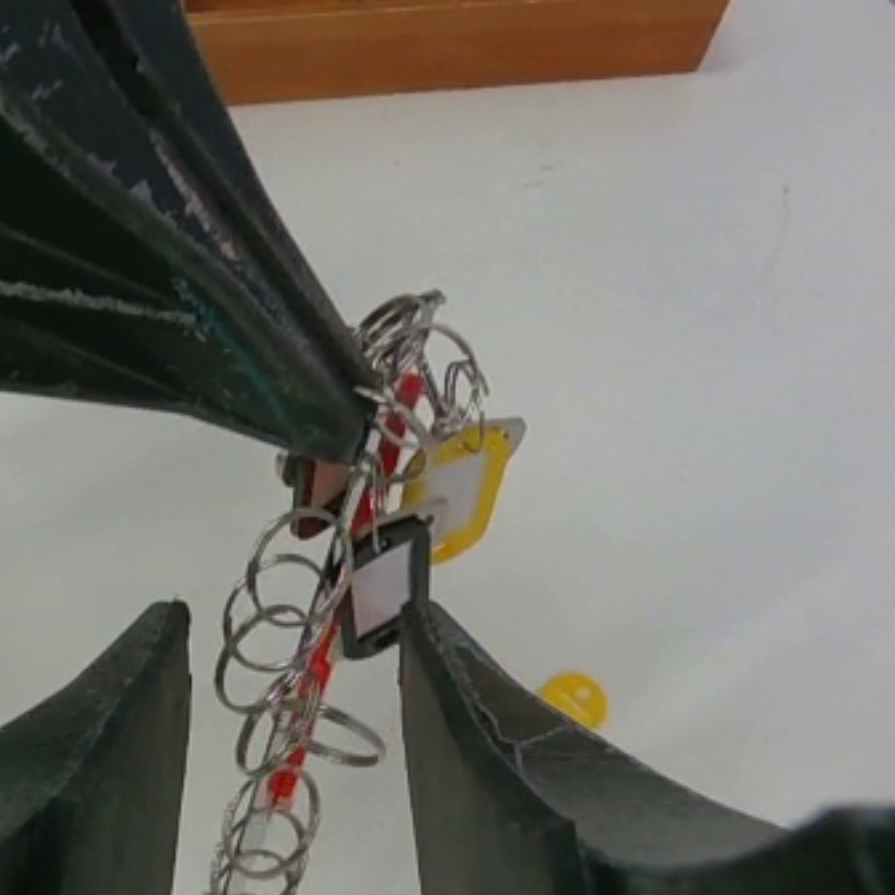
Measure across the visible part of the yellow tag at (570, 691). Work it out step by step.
Actual size ≈ 2.3 cm
Edge pixels: (551, 678), (606, 716)
Apparent size = √((606 − 551)² + (716 − 678)²) = 67 px
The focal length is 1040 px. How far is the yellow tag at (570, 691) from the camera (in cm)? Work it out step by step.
Depth = focal length × actual size ÷ apparent size = 1040 × 2.3 ÷ 67 = 35.7 cm
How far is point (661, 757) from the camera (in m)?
0.36
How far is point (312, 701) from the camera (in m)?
0.19
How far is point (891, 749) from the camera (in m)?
0.36
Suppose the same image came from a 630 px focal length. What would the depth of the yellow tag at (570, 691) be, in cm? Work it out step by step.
Depth = focal length × actual size ÷ apparent size = 630 × 2.3 ÷ 67 = 21.6 cm
